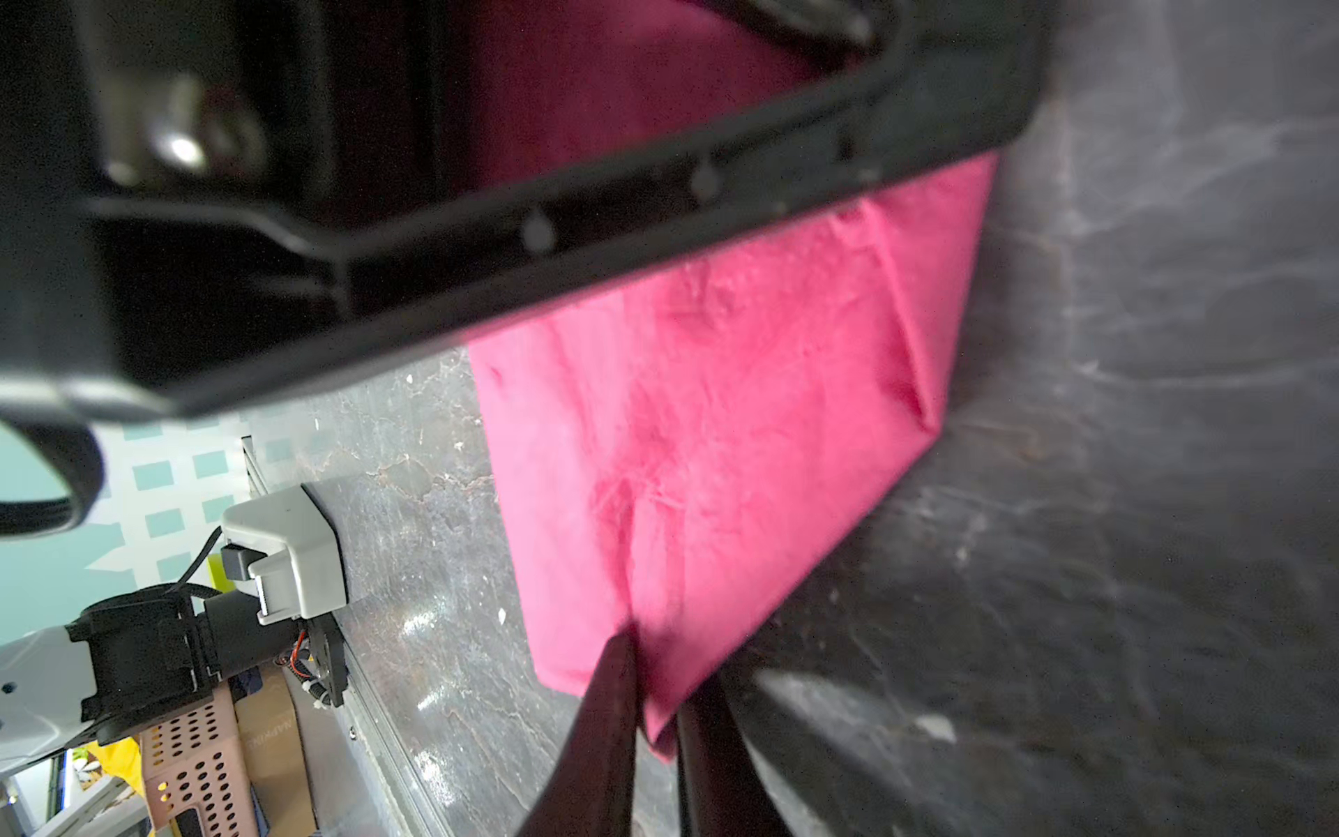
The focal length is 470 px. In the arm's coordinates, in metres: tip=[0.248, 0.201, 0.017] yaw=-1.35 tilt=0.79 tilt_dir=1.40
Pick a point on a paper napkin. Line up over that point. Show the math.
Paper napkin: pixel (723, 448)
Spot straight below the gripper: (676, 648)
Gap right in the image ≈ 0.013 m
Gap up in the image ≈ 0.045 m
Image right, in the arm's axes = (cos(yaw), sin(yaw)) = (cos(-1.35), sin(-1.35)) = (0.219, -0.976)
Image up, in the arm's axes = (-sin(yaw), cos(yaw)) = (0.976, 0.219)
Move = gap right · image right + gap up · image up = 0.013 · (0.219, -0.976) + 0.045 · (0.976, 0.219) = (0.047, -0.003) m
Goal = tip + move = (0.248, 0.201) + (0.047, -0.003) = (0.295, 0.198) m
Distance to move = √(0.047² + (-0.003)²) = 0.047 m
Lined up already (within 0.02 m)? 0.047 ≥ 0.02, so no
